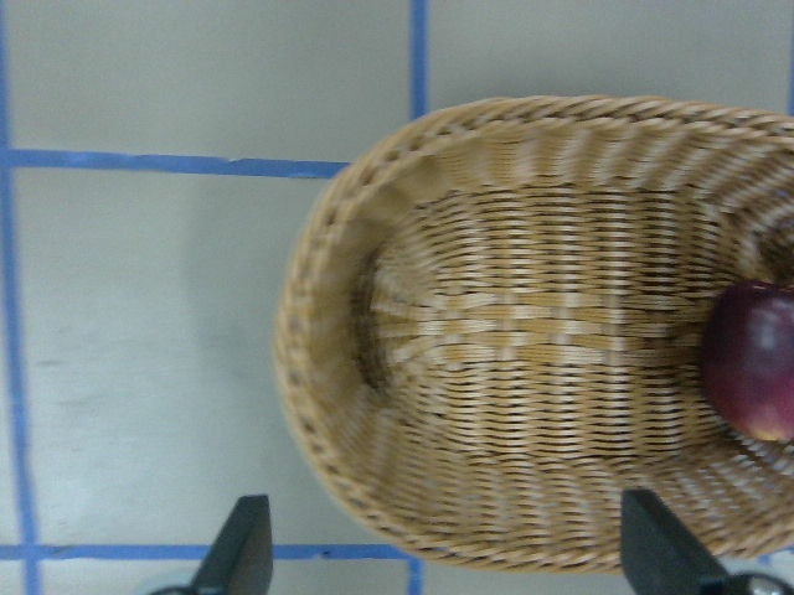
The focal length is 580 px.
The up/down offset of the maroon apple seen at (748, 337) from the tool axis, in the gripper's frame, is 22 mm up.
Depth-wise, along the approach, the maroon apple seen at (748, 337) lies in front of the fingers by 152 mm.
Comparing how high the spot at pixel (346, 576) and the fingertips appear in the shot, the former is lower.
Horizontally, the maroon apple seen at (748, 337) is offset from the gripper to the right.
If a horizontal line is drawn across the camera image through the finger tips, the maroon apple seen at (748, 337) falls above it.
